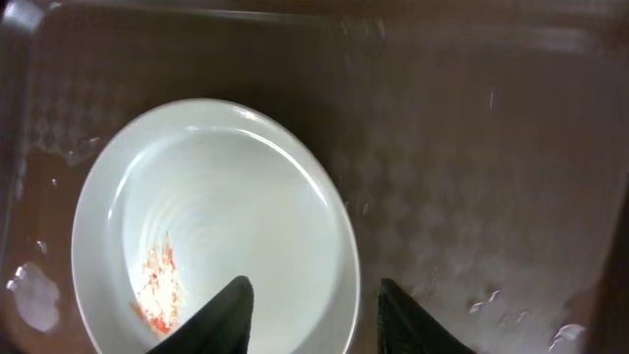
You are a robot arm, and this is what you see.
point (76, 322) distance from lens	24.0 centimeters
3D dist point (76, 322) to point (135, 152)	14.4 centimeters
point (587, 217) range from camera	14.3 centimeters
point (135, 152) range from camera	20.9 centimeters
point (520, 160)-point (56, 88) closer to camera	point (520, 160)
